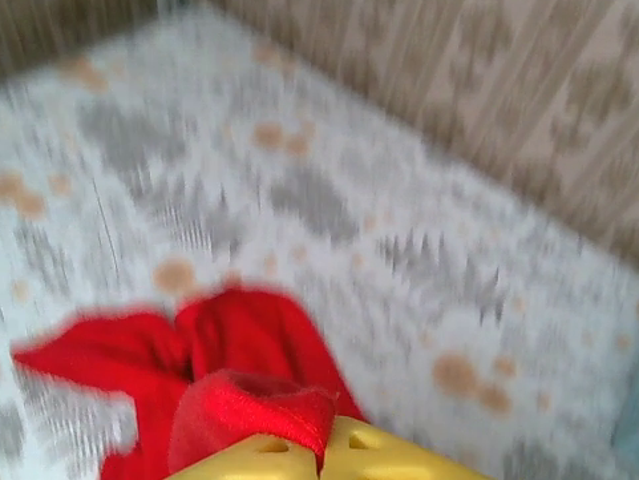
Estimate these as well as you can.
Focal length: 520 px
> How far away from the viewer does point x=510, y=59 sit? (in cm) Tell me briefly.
Approximately 59.9 centimeters.
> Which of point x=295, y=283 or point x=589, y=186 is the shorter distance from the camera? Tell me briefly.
Point x=295, y=283 is the nearer one.
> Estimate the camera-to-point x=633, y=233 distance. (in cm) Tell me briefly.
Close to 62.4 centimeters.
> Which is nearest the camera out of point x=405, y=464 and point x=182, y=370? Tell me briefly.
Point x=405, y=464, I think.
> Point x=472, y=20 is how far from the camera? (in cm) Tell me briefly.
Roughly 60.0 centimeters.
